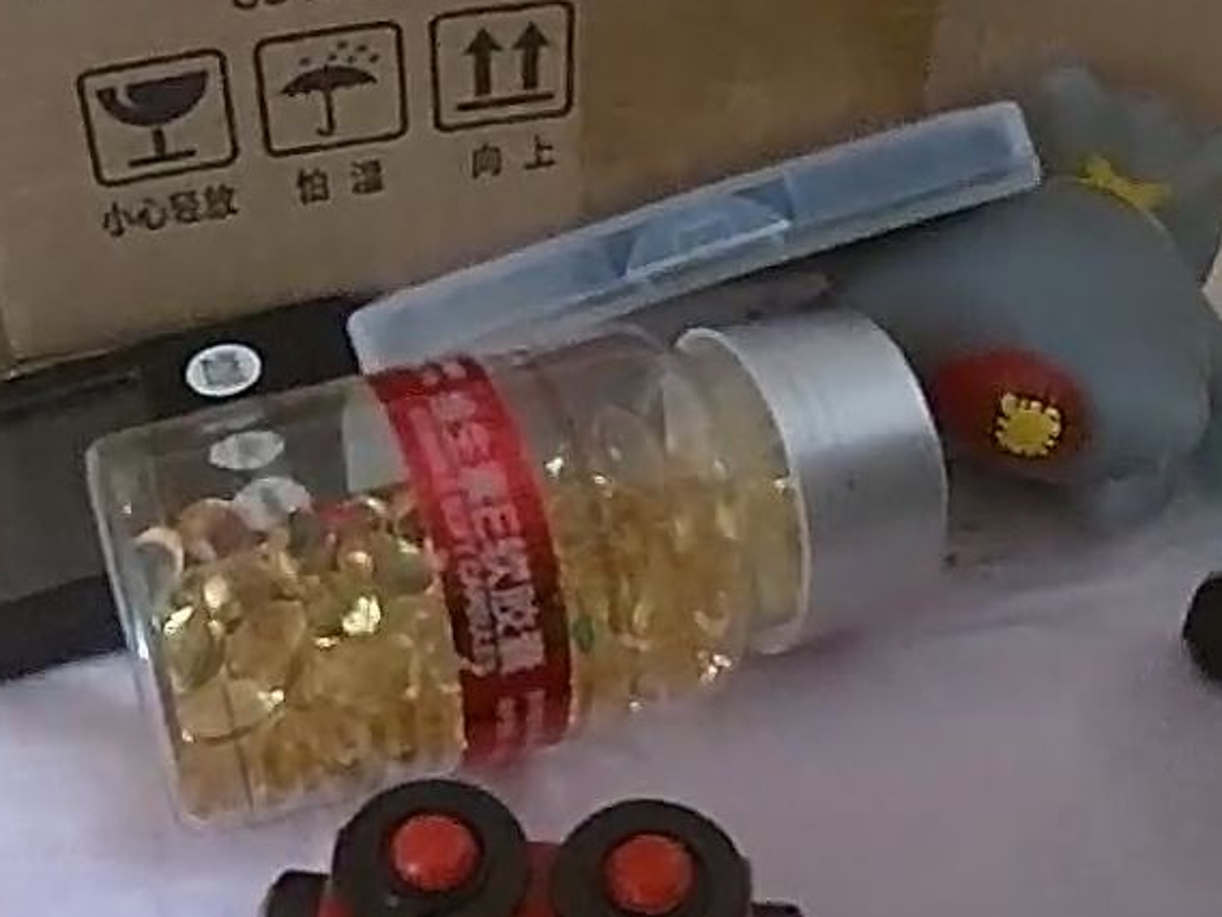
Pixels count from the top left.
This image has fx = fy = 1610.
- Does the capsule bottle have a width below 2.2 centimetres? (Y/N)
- N
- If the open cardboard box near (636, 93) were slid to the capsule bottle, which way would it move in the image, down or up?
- down
